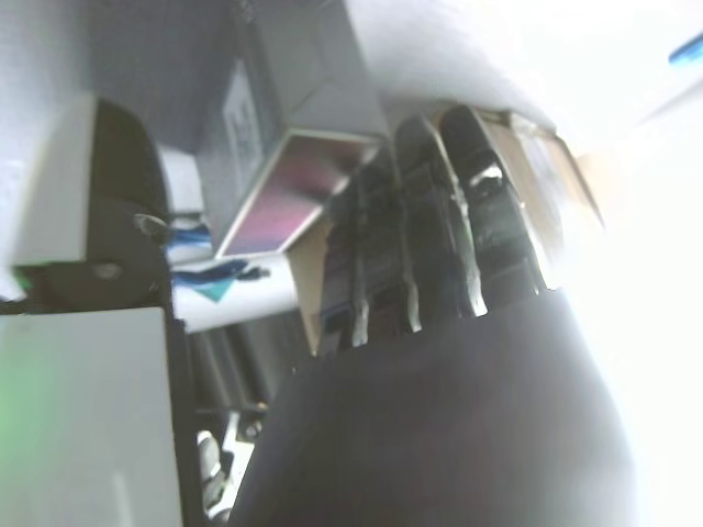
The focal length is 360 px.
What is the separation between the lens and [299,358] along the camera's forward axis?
0.916 m

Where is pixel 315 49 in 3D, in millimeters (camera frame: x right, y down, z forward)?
(-19, -74, 116)

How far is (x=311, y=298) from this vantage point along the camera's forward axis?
400 mm

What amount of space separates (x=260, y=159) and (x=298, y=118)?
2.2cm

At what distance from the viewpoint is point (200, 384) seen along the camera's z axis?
32.08 inches

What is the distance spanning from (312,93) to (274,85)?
0.011 metres

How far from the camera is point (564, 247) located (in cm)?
23.4

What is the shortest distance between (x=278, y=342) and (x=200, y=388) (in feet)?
0.646

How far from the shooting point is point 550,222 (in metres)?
0.238

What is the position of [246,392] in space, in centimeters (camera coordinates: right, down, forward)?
(-30.4, 26.3, 84.9)

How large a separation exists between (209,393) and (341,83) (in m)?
0.854

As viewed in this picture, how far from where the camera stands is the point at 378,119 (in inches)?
4.73

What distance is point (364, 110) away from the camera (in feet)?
0.389

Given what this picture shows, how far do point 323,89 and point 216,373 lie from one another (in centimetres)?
84.8

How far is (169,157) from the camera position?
198 millimetres

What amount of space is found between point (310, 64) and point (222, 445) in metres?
0.411

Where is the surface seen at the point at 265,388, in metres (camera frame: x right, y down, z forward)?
(-0.265, 0.258, 0.866)

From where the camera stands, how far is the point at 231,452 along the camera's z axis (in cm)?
40.0
